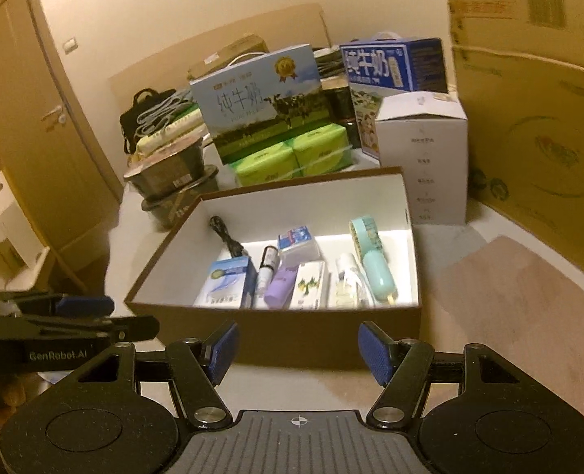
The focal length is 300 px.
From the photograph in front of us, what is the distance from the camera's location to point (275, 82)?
602 millimetres

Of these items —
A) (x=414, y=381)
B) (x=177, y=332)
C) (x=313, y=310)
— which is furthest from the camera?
(x=177, y=332)

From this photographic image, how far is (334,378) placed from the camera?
1.042 ft

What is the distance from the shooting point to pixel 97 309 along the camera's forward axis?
0.224 m

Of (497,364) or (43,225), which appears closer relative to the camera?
(497,364)

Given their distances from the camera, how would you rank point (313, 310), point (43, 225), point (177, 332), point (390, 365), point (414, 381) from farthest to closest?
point (43, 225) > point (177, 332) > point (313, 310) > point (390, 365) > point (414, 381)

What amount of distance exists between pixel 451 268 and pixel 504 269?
0.082 metres

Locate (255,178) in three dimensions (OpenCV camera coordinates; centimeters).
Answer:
(-7.7, -12.3, 63.2)

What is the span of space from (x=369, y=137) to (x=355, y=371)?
1.766 feet

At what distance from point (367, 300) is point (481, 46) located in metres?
0.403

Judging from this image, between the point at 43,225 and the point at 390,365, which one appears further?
the point at 43,225

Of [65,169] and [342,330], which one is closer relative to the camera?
[342,330]

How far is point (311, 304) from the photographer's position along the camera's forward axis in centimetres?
37.8

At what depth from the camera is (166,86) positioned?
4.751 feet

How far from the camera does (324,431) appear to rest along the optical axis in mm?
51

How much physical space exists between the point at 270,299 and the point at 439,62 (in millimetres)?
498

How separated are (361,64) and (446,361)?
626mm

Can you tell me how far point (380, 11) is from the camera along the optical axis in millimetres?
1163

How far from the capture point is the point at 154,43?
133.7cm

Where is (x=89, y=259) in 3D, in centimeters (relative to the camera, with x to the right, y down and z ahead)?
(-139.7, 13.3, 176.6)

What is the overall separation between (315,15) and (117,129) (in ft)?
4.527

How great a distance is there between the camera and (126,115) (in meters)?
1.393

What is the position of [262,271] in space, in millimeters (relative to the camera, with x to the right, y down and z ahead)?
(-46, 52, 465)
